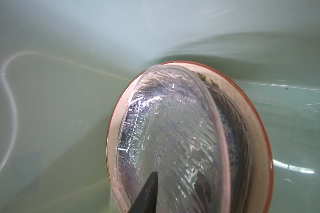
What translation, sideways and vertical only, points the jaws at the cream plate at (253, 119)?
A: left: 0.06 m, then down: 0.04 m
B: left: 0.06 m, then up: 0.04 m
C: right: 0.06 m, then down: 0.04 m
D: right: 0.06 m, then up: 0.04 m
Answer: D
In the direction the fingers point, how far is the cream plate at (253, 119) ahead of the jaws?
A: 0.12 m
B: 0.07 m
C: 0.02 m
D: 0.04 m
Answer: C
